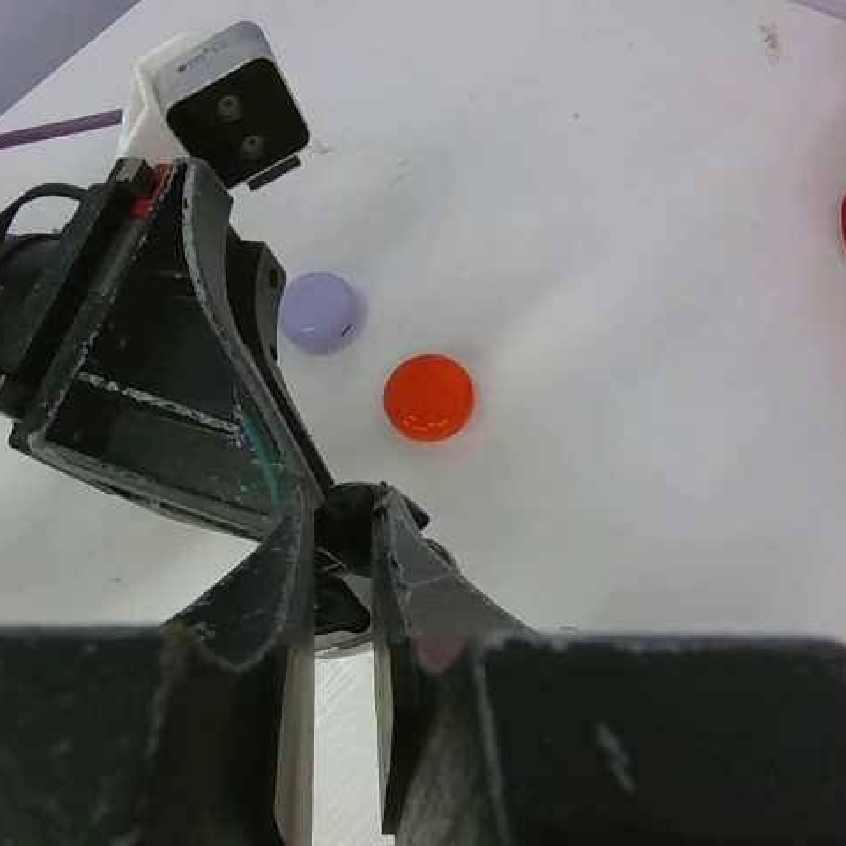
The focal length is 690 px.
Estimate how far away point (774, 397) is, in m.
0.344
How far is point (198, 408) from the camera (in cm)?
18.8
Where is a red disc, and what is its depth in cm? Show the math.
Position in the image: (429, 395)
Edges: (383, 398), (474, 398)
Apparent span = 474 - 383 = 91 px
Physical span ≈ 4.9 cm
Distance = focal length · physical span / apparent span = 690 · 4.9 / 91 = 37.2 cm
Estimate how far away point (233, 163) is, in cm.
24.7
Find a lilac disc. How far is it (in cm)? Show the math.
Position in the image: (319, 311)
Edges: (310, 351), (330, 274)
Apparent span = √((330 - 310)² + (351 - 274)²) = 80 px
Physical span ≈ 4.9 cm
Distance = focal length · physical span / apparent span = 690 · 4.9 / 80 = 42.3 cm
